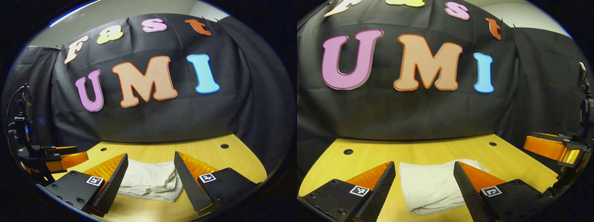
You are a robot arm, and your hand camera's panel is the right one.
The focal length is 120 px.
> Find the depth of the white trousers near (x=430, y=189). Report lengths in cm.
Roughly 30.8 centimeters.
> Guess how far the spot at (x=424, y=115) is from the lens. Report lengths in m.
0.608 meters, roughly.
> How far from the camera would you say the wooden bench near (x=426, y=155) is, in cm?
51.5 centimeters, roughly.
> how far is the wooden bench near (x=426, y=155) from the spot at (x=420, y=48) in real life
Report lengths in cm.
Best guess: 58.4 centimeters.
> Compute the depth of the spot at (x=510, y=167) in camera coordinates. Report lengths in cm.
The camera is 46.8 centimeters from the spot at (x=510, y=167).
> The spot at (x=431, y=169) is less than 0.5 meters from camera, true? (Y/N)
Y
